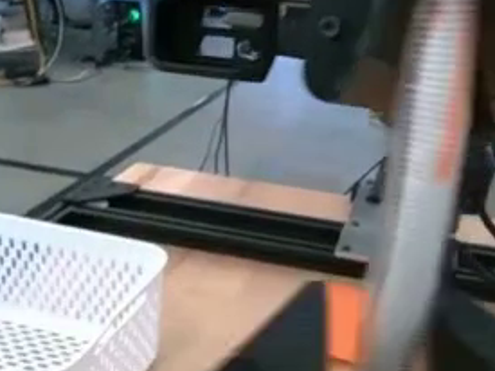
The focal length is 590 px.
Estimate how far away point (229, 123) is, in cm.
341.8
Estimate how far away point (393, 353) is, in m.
0.09
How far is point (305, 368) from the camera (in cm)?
7.1
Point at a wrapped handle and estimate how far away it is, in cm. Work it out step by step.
Pixel: (387, 355)
Endpoints: (387, 179), (458, 190)
Span in pixels = sqrt((458 - 387)**2 + (190 - 179)**2) = 72 px
Actual span ~ 1.1 cm
Depth = focal length * actual span / span in pixels = 590 * 1.1 / 72 = 9.0 cm
